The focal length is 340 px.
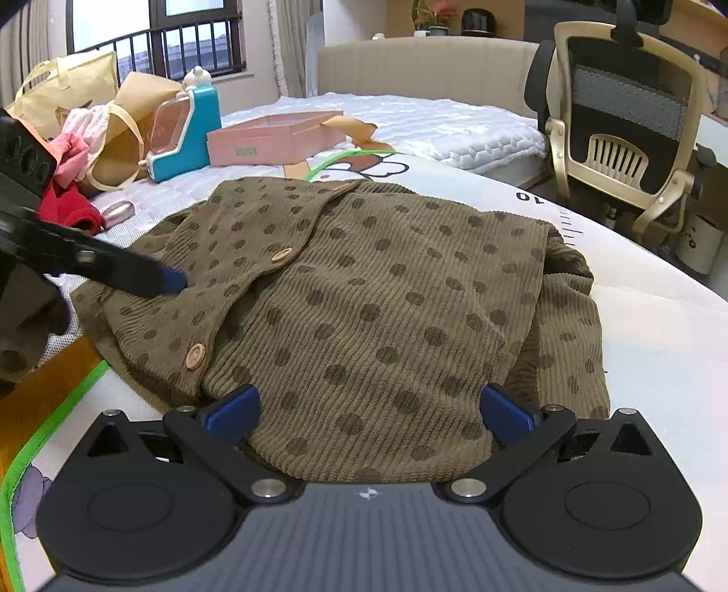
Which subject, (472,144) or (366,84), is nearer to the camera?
(472,144)

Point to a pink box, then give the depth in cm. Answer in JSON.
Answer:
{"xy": [273, 141], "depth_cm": 48.5}

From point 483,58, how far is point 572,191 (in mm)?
711

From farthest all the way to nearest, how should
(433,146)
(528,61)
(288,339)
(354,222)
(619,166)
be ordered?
1. (528,61)
2. (619,166)
3. (433,146)
4. (354,222)
5. (288,339)

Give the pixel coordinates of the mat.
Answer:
(660, 364)

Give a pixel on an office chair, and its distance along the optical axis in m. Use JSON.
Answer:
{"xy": [628, 119], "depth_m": 0.625}

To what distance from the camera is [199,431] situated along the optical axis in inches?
2.91

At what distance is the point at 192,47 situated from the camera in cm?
165.8

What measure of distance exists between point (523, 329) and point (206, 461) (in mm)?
154

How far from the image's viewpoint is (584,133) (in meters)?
0.76

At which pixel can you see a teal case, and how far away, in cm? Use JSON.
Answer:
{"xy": [191, 132], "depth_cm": 51.2}

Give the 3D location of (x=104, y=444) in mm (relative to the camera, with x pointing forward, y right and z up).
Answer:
(63, -70, -35)

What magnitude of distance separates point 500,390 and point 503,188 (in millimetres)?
277

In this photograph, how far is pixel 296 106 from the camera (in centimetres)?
125.7

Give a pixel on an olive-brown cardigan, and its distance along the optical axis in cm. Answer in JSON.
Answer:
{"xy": [387, 296], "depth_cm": 16.6}

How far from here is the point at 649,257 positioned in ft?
0.74

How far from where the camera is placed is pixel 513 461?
6.3 cm

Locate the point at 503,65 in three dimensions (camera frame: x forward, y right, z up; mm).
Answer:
(1021, 530, 974)

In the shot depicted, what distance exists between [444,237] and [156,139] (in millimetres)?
623

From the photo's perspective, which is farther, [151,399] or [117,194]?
[117,194]

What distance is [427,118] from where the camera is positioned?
2.821ft

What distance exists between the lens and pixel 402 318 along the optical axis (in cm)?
15.8
